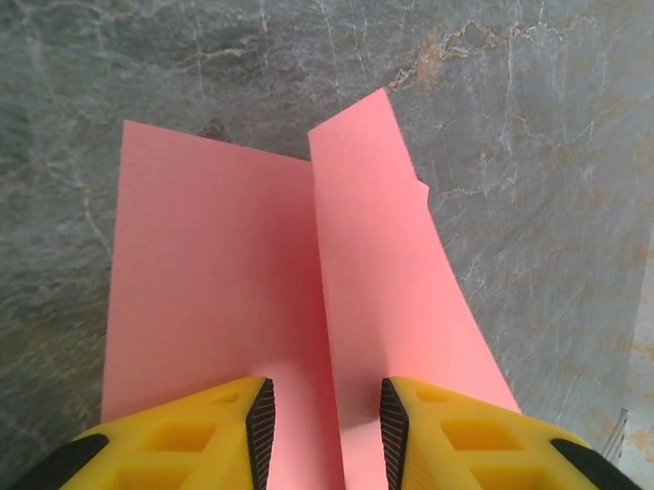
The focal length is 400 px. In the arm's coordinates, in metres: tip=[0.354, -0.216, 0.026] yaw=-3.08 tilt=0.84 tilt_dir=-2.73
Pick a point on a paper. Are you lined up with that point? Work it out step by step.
Paper: at (221, 273)
Where the gripper would land if it went straight down: (294, 377)
Gap right in the picture ~ -0.017 m
Gap up in the picture ~ 0.030 m
Picture right, in the arm's axes = (cos(yaw), sin(yaw)) = (cos(-3.08), sin(-3.08)) = (-0.998, -0.062)
Picture up, in the arm's axes = (-sin(yaw), cos(yaw)) = (0.062, -0.998)
Move = gap right * picture right + gap up * picture up = -0.017 * (-0.998, -0.062) + 0.030 * (0.062, -0.998) = (0.019, -0.029) m
Target = tip + move = (0.354, -0.216) + (0.019, -0.029) = (0.373, -0.245) m
Length of the move = sqrt(0.019**2 + (-0.029)**2) = 0.035 m
Lined up (within 0.02 m)? 0.035 >= 0.02, so no
